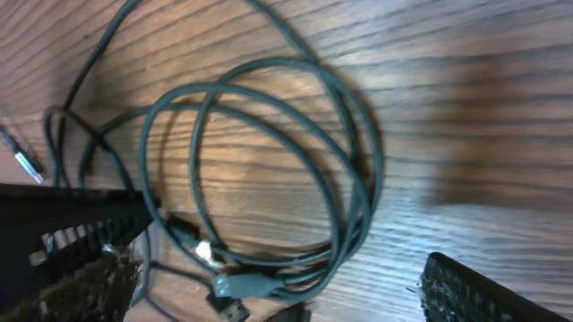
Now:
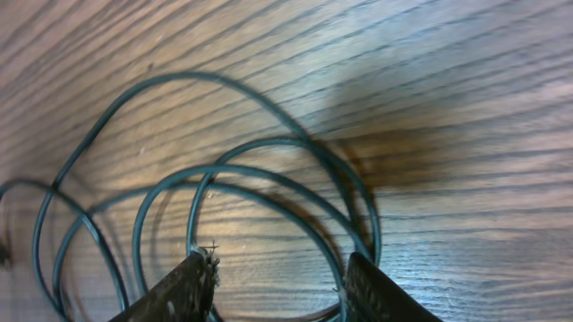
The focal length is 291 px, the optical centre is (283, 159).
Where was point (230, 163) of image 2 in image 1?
[233, 84]
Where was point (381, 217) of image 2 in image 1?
[387, 158]
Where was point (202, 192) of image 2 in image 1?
[205, 115]
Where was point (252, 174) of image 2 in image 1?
[256, 99]
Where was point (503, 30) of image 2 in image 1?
out of view
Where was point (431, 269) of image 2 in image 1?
[431, 218]
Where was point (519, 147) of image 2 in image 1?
[570, 88]
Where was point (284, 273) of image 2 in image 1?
[280, 204]
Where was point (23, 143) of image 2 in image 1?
[41, 53]
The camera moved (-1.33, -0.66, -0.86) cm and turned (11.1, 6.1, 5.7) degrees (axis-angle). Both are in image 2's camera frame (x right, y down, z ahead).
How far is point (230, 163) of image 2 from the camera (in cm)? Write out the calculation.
In image 1: (233, 84)
Lens distortion: small
Corrected for the turn = (233, 84) rotated by (-11.1, -6.1, -5.7) degrees = (198, 148)
Disparity in x = 198 − 230 = -32 px
Pixels from centre = 198 − 283 = -85 px
Depth = (focal length × move right − pixels from centre × move ahead) / disparity = (291 × (-1.33) − (-85) × (-0.86)) / (-32) = (-387.03 − 73.1) / (-32) = -460.13 / (-32) = 14.4 cm
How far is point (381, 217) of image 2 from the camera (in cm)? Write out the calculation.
In image 1: (387, 158)
Lens distortion: small
Corrected for the turn = (387, 158) rotated by (-11.1, -6.1, -5.7) degrees = (357, 205)
Disparity in x = 357 − 381 = -24 px
Pixels from centre = 357 − 283 = 74 px
Depth = (focal length × move right − pixels from centre × move ahead) / disparity = (291 × (-1.33) − 74 × (-0.86)) / (-24) = (-387.03 − (-63.64)) / (-24) = -323.39 / (-24) = 13.5 cm
